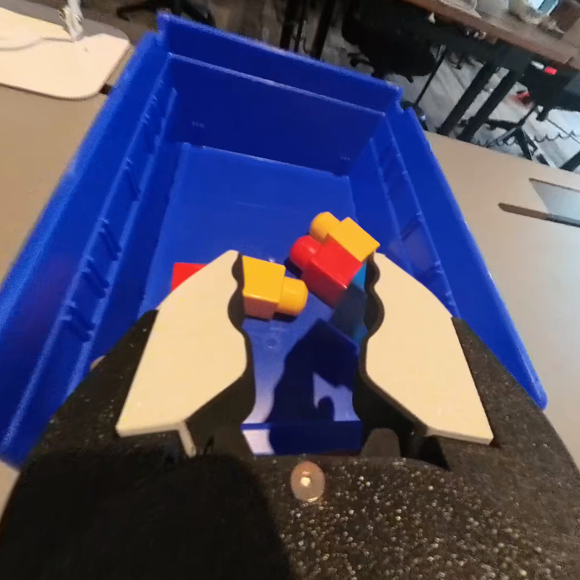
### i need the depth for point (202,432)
6.9 centimeters

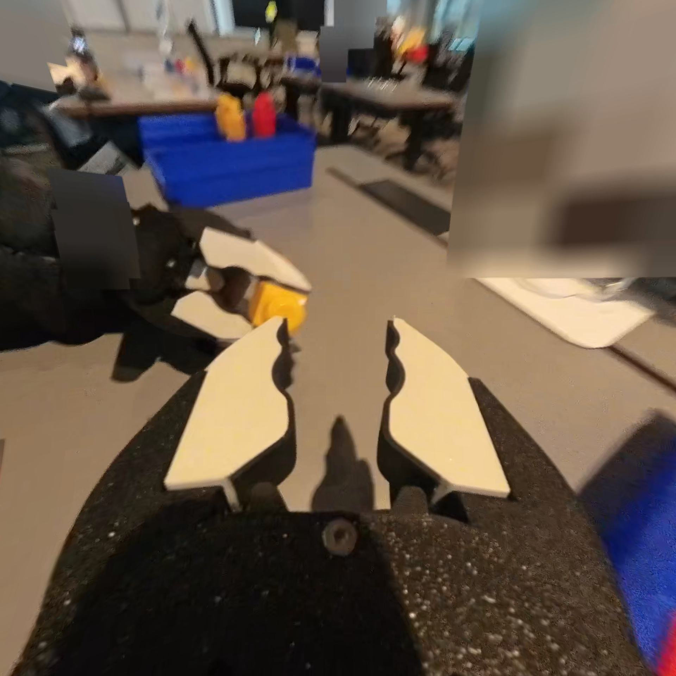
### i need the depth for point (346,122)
294.1 centimeters

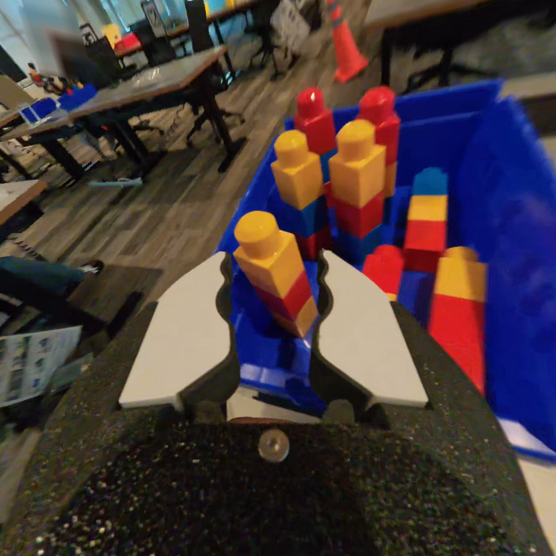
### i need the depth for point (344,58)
253.8 centimeters

